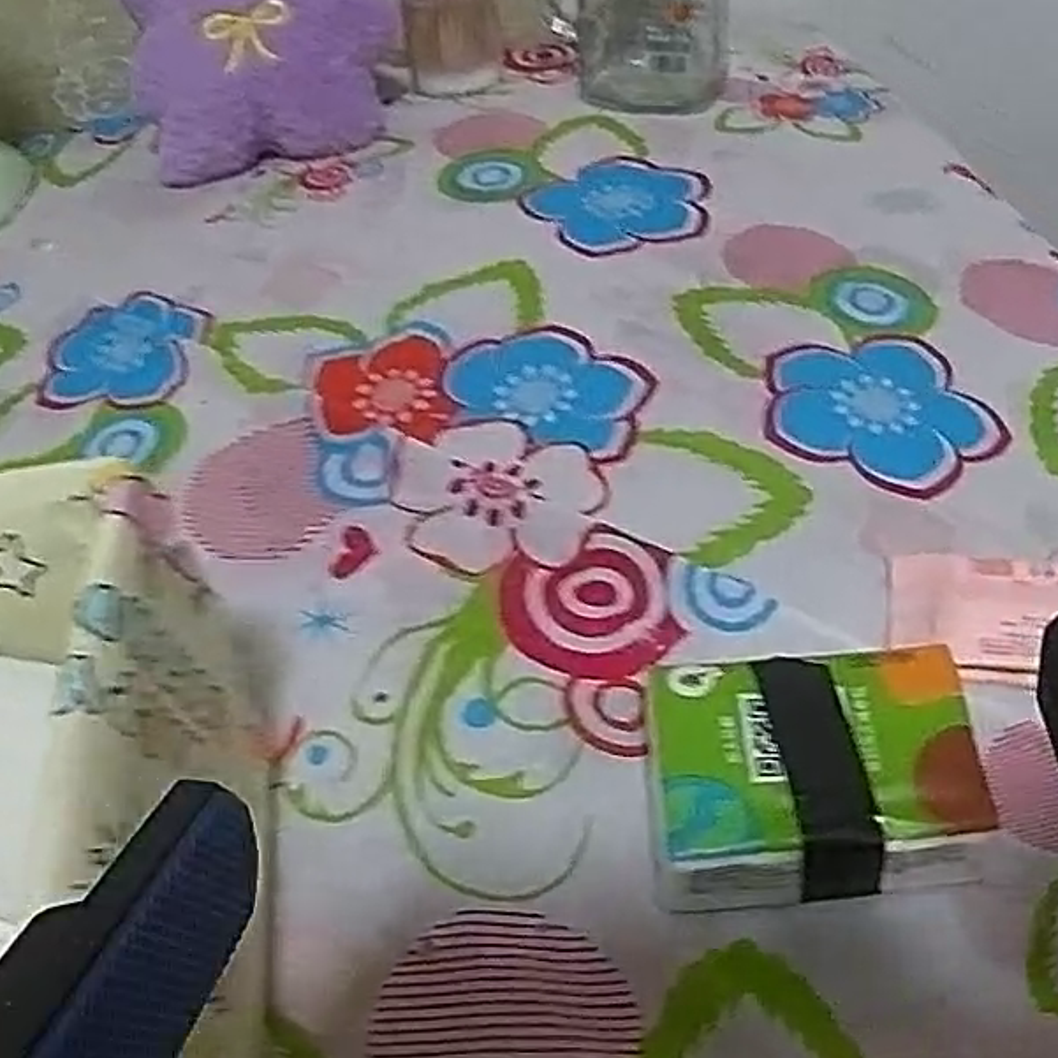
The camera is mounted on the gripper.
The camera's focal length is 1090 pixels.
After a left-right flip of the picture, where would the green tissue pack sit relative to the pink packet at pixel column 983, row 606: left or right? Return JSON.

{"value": "right"}

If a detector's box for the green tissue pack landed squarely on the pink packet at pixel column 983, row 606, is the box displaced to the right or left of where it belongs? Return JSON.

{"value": "right"}

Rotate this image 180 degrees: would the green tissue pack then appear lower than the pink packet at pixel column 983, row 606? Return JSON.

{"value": "no"}

